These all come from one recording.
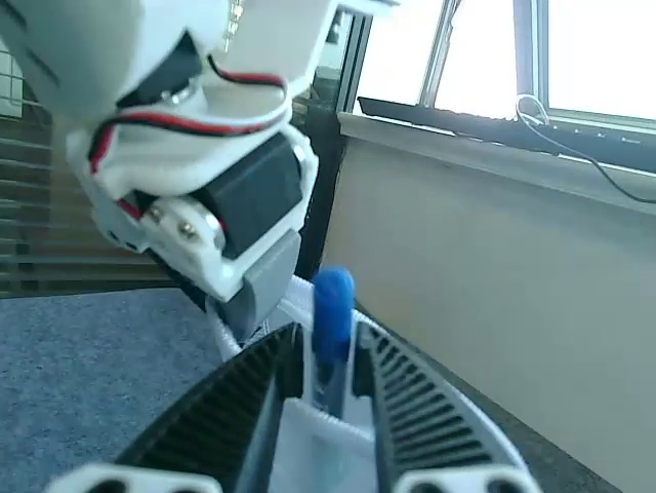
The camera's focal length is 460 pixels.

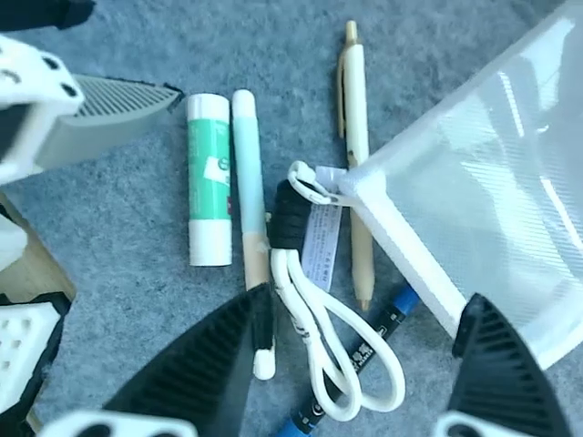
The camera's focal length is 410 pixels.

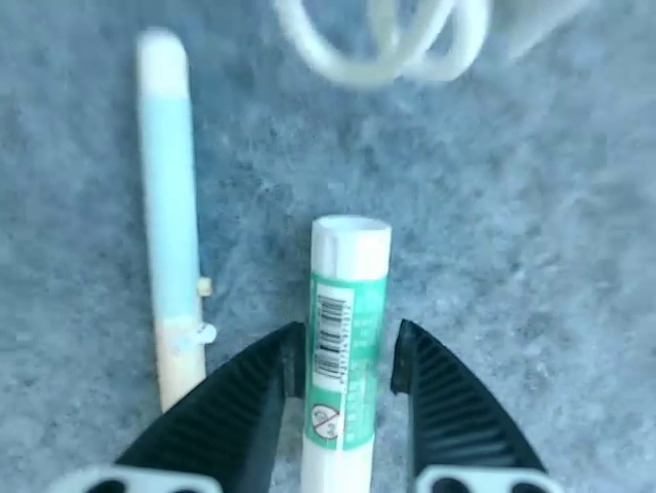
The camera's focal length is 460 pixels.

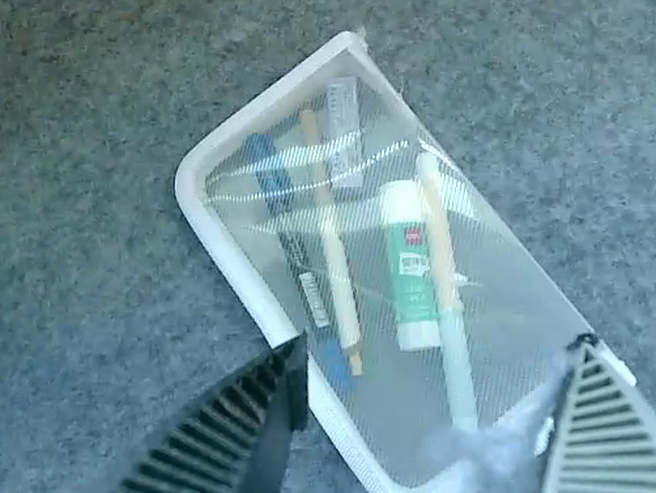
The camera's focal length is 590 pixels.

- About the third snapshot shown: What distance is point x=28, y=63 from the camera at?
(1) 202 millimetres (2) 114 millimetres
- 2
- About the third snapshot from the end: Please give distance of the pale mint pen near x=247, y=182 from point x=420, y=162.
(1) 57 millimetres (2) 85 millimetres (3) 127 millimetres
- 2
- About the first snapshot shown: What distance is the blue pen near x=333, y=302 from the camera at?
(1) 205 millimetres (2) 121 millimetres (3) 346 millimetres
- 2
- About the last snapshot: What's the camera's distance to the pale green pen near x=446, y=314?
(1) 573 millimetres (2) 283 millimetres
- 2
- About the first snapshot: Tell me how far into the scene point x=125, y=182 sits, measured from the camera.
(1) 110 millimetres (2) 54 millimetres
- 1
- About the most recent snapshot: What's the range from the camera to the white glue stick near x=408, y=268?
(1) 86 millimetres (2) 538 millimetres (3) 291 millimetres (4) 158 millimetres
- 3
